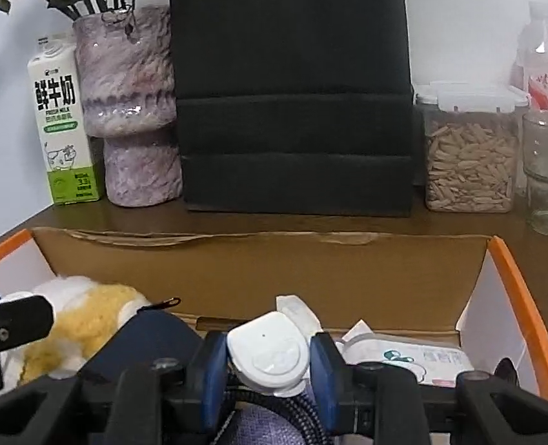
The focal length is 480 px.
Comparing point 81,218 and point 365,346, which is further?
point 81,218

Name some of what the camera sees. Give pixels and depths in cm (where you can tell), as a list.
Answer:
- small white rounded case (270, 353): 14.1 cm
- braided cable (313, 429)
- wipes packet (404, 358)

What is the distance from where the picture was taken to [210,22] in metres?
0.475

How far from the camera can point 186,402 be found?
91 mm

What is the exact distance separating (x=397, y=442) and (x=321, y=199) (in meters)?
0.441

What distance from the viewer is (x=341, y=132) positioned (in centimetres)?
47.5

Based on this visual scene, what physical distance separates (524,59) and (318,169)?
10.42 inches

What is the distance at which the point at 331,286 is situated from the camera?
0.292m

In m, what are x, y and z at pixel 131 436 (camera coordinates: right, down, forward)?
(-0.022, 0.033, 0.068)

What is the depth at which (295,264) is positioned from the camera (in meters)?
0.293

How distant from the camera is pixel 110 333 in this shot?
0.237 m

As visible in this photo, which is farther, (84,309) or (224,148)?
(224,148)

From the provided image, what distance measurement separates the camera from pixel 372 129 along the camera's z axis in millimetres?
464

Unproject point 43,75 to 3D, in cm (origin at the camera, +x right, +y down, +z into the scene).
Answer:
(-30.3, -19.4, 56.1)

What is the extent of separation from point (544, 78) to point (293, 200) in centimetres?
31.0

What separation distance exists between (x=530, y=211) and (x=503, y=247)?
9.23 inches

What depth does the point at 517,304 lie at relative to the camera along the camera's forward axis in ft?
0.658
